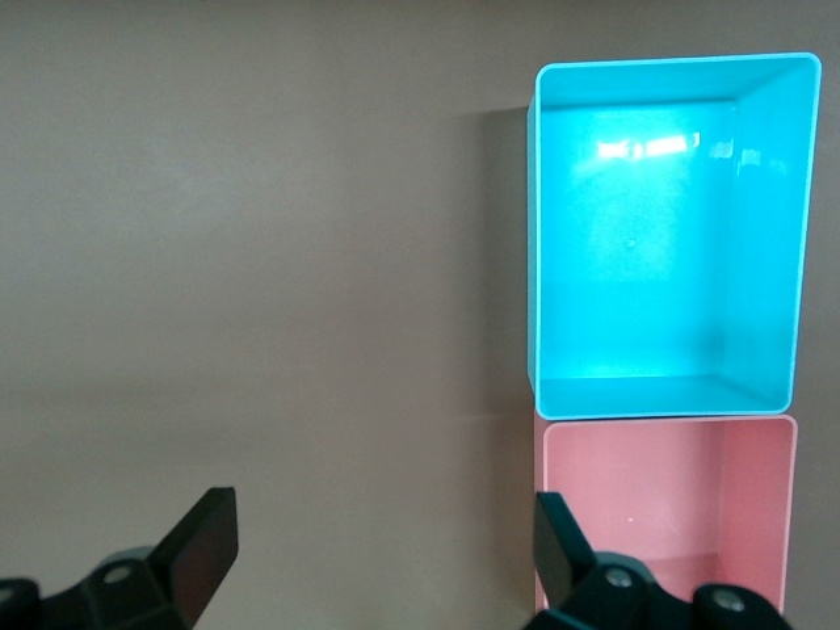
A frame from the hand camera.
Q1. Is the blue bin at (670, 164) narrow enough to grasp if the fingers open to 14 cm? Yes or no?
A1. No

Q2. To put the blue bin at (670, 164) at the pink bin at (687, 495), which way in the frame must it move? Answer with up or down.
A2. Down

